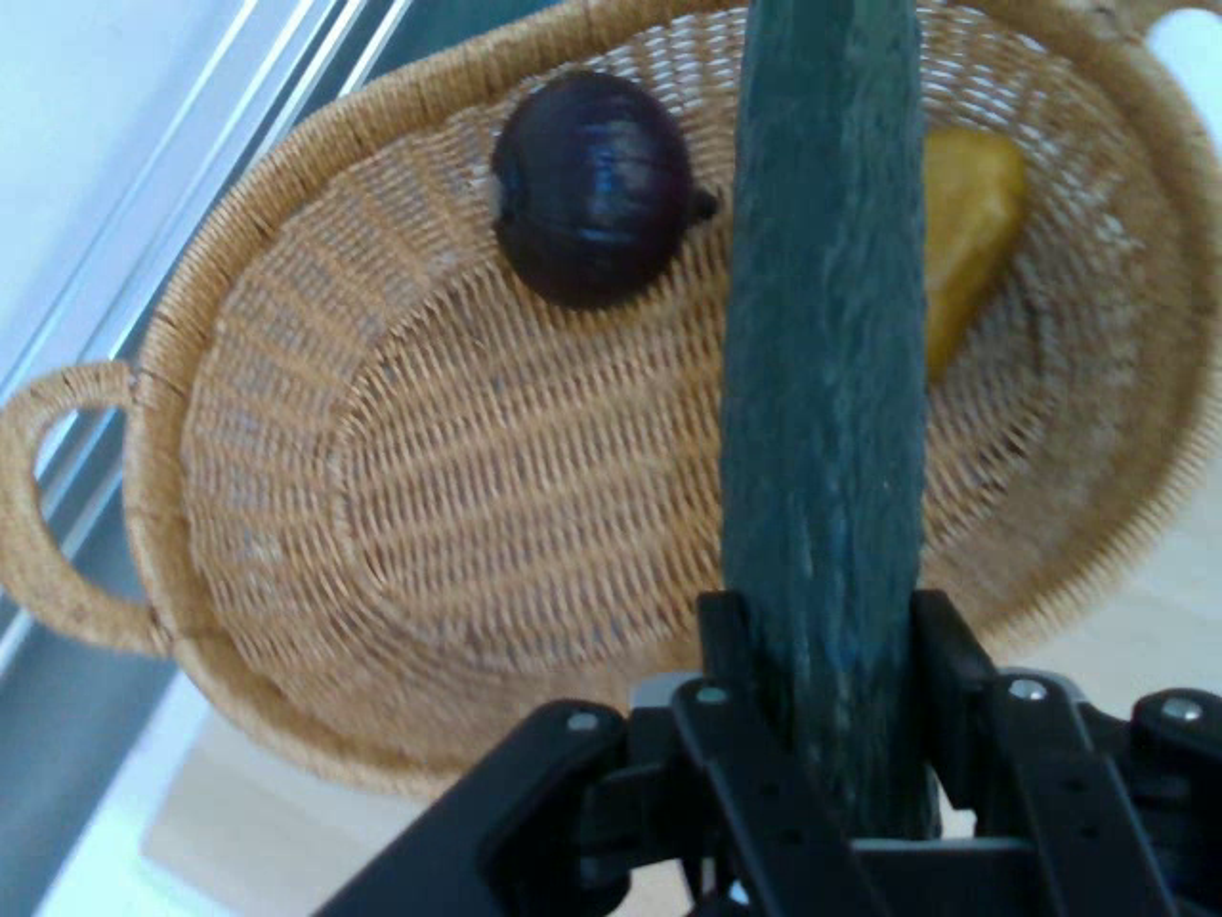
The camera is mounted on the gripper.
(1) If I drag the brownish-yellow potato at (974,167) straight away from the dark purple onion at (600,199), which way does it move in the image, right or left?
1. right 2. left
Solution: 1
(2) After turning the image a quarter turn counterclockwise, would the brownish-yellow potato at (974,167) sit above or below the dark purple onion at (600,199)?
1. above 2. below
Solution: 1
